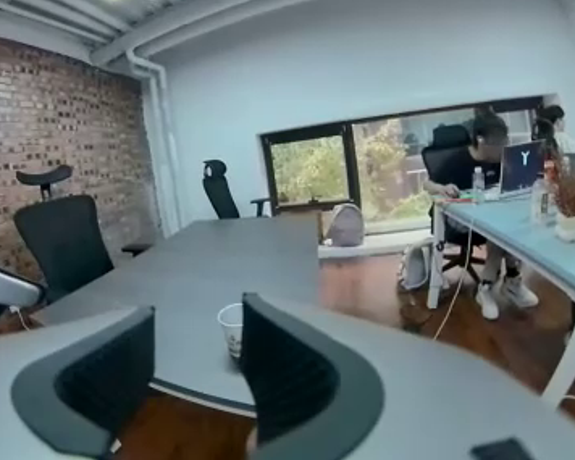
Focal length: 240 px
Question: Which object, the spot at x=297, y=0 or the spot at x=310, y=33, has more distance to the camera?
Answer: spot at x=310, y=33

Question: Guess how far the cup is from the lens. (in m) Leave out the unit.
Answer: 0.45

